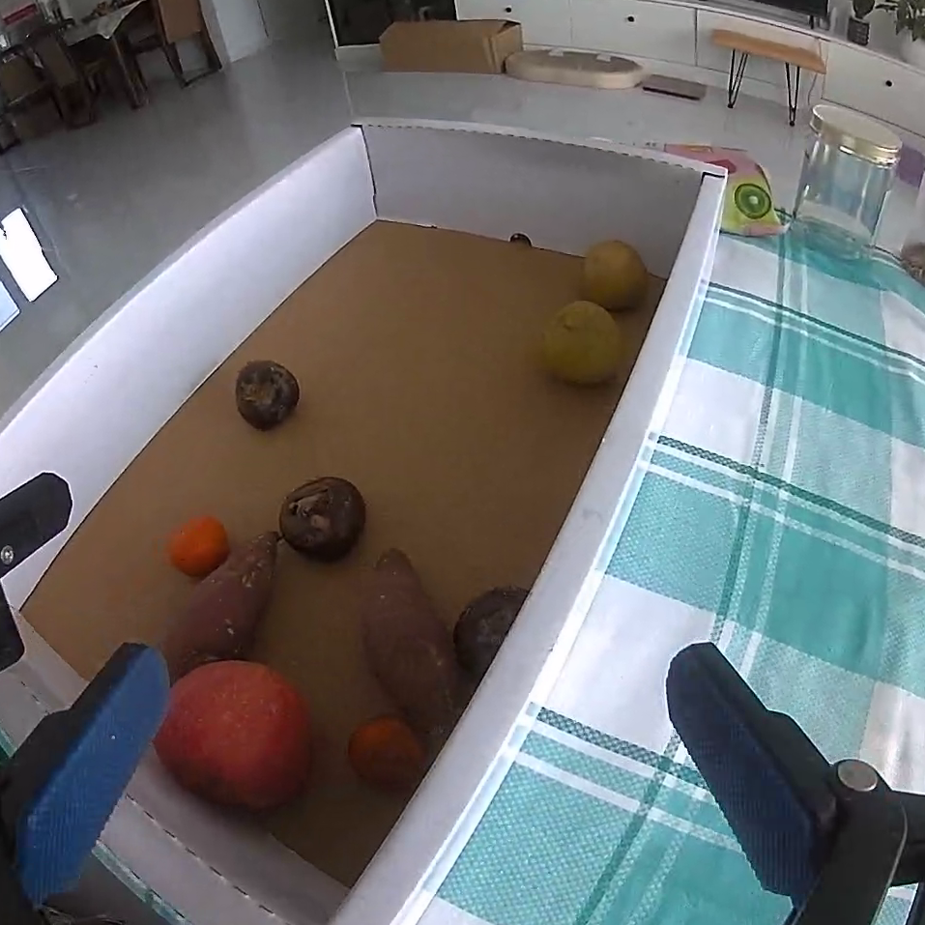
### Guess how far the brown fruit at x=327, y=511 is from the lens. Round it. Tell me briefly.
Estimated at 30 centimetres.

### Not the length, the width: how wide is the brown fruit at x=327, y=511? Round it. Tell me briefly.
4 centimetres wide.

### Which is closer to the camera if you compare the sweet potato at x=219, y=621 and the yellow-green fruit at x=579, y=336? Answer in a sentence.
The closer one is the sweet potato.

